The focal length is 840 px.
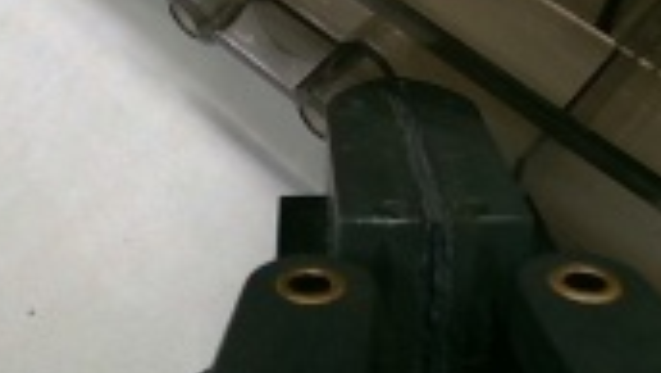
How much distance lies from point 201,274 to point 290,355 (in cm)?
5.8

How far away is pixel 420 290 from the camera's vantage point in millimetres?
76

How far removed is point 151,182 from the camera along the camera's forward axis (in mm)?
125

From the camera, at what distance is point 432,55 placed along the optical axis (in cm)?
9.2

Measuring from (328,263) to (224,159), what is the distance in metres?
0.06

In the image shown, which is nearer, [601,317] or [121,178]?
[601,317]

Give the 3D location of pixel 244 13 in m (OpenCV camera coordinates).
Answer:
(-0.011, -0.022, 0.103)

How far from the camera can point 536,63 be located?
8.2 cm

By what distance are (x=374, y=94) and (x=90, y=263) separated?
51 millimetres

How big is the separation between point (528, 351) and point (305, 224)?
0.094ft

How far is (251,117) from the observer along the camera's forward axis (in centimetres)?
12.9

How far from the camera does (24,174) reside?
126 mm

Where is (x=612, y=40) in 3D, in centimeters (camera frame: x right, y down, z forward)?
(2.5, -1.3, 7.3)

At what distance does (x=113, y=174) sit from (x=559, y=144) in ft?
0.23

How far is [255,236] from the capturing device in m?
0.12

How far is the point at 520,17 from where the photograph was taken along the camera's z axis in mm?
79

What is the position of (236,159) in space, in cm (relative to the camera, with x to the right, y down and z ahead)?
(-1.4, -0.4, 12.6)

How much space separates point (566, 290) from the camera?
0.229 ft

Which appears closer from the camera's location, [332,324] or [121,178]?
[332,324]
